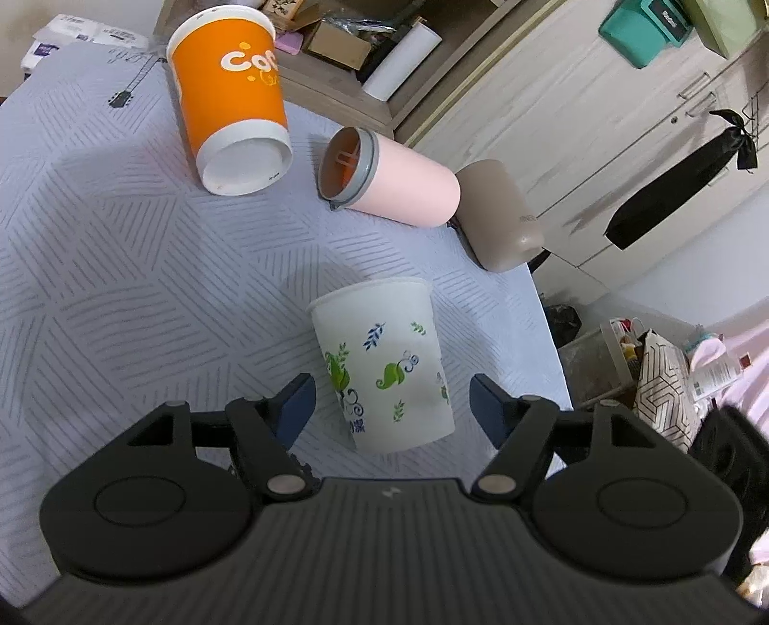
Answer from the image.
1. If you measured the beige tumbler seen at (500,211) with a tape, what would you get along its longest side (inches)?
4.7
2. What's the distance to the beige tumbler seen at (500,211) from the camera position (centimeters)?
33.4
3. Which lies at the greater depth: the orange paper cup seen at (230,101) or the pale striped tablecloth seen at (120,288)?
orange paper cup
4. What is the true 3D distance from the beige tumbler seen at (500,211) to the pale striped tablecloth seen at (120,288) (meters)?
0.321
